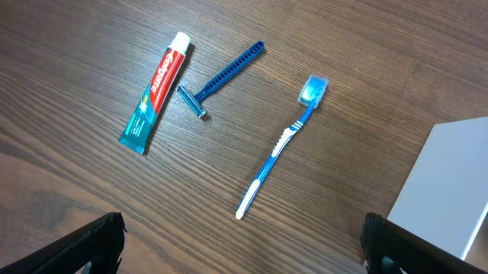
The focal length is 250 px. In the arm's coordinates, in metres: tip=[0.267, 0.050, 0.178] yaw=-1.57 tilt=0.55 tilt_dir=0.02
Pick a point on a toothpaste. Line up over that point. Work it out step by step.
Toothpaste: pixel (155, 93)
Going straight down, the gripper lands at: (244, 182)
Error right in the image ~ -0.101 m
Error up in the image ~ 0.099 m
Image right, in the arm's axes = (cos(yaw), sin(yaw)) = (cos(-1.57), sin(-1.57)) = (0.001, -1.000)
Image up, in the arm's axes = (-sin(yaw), cos(yaw)) = (1.000, 0.001)
Move = error right * image right + error up * image up = -0.101 * (0.001, -1.000) + 0.099 * (1.000, 0.001) = (0.099, 0.101) m
Target = tip + move = (0.267, 0.050) + (0.099, 0.101) = (0.366, 0.151) m
Length of the move = sqrt(0.099**2 + 0.101**2) = 0.141 m
Lined up before moving (within 0.02 m)? 0.141 >= 0.02, so no
